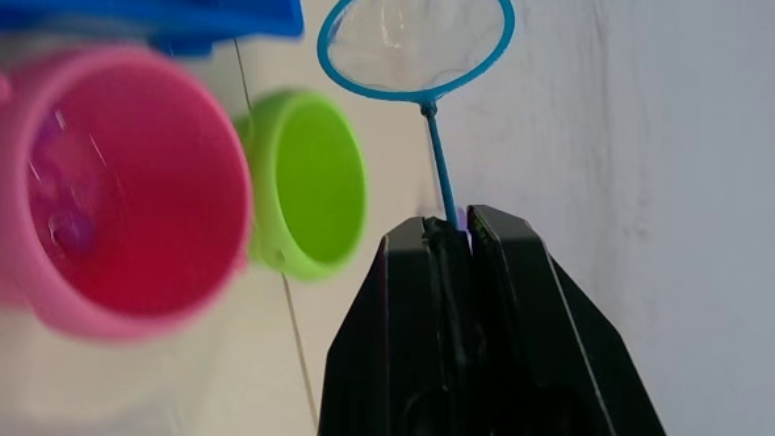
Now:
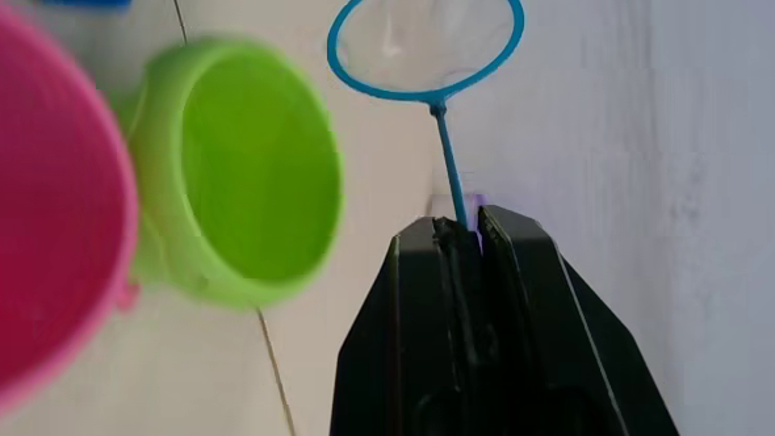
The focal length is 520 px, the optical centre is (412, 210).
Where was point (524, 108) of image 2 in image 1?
[500, 135]
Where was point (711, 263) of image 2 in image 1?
[656, 276]
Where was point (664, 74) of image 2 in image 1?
[619, 111]
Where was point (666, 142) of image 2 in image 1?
[620, 170]
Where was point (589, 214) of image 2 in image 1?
[553, 230]
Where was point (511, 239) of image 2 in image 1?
on the gripper
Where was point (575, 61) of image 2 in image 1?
[546, 96]
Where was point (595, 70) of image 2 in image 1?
[562, 105]
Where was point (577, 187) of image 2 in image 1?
[544, 205]
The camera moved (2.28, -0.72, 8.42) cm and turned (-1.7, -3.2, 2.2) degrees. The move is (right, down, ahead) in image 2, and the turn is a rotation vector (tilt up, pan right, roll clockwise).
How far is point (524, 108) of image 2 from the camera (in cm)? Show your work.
Same point in image 1: (500, 135)
Lens distortion: small
Without the rotation = (500, 135) rotated by (1.7, 3.2, -2.2) degrees = (527, 114)
Shift in y = 114 − 108 = 6 px, too small to triangulate
Depth by eye ≈ 67.8 cm
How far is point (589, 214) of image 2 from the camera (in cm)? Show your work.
Same point in image 1: (553, 230)
Lens distortion: small
Without the rotation = (553, 230) rotated by (1.7, 3.2, -2.2) degrees = (585, 209)
Shift in y = 209 − 214 = -5 px, too small to triangulate
Depth by eye ≈ 69.3 cm
